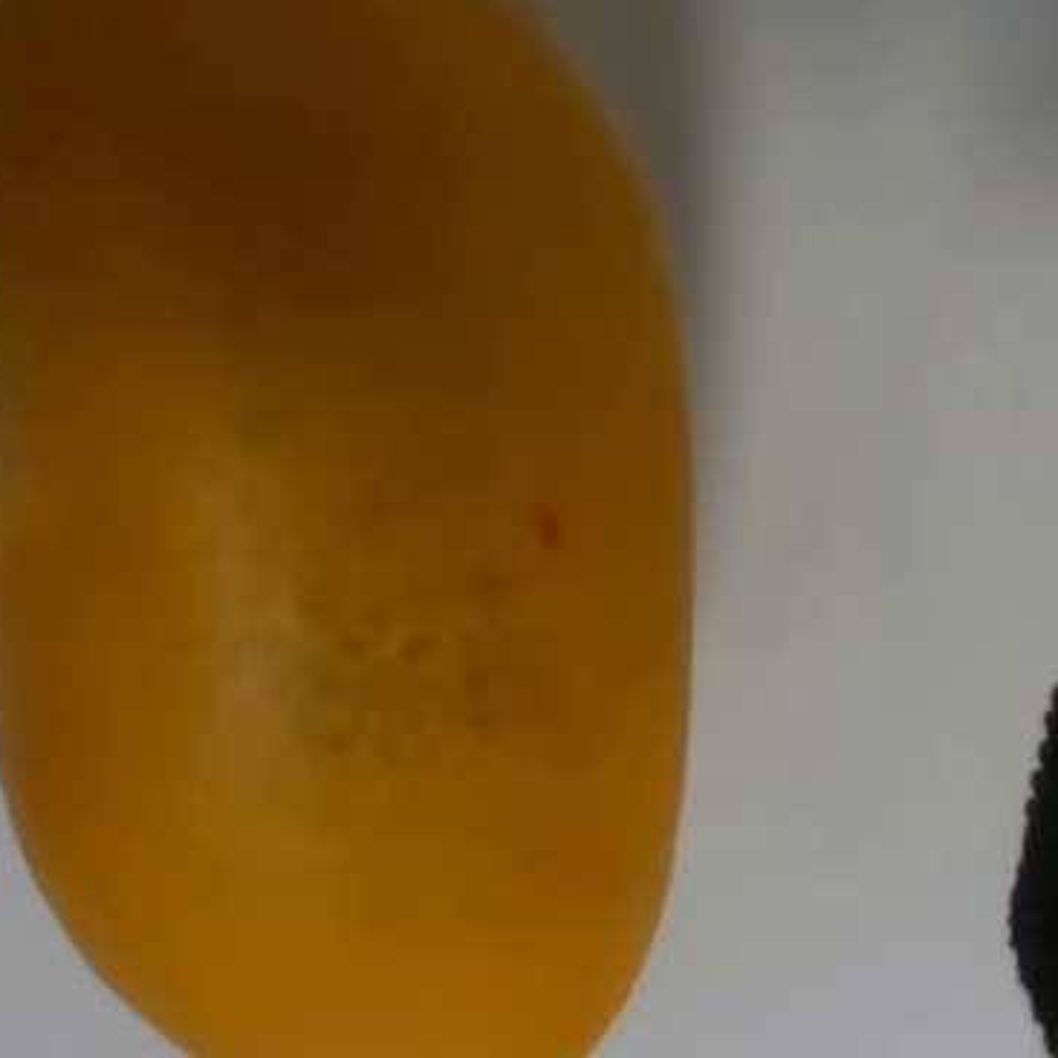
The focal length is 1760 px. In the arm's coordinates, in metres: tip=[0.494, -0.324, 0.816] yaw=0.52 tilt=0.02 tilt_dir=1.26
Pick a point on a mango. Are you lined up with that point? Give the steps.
Mango: pixel (328, 455)
Spot straight below the gripper: (364, 759)
Offset right in the picture ≈ -0.002 m
Offset up in the picture ≈ 0.022 m
Picture right, in the arm's axes = (cos(yaw), sin(yaw)) = (cos(0.52), sin(0.52)) = (0.868, 0.497)
Picture up, in the arm's axes = (-sin(yaw), cos(yaw)) = (-0.497, 0.868)
Move = offset right · picture right + offset up · picture up = -0.002 · (0.868, 0.497) + 0.022 · (-0.497, 0.868) = (-0.013, 0.018) m
Target = tip + move = (0.494, -0.324) + (-0.013, 0.018) = (0.481, -0.306) m
Length of the move = √((-0.013)² + 0.018²) = 0.022 m
Lined up (within 0.02 m)? 0.022 ≥ 0.02, so no
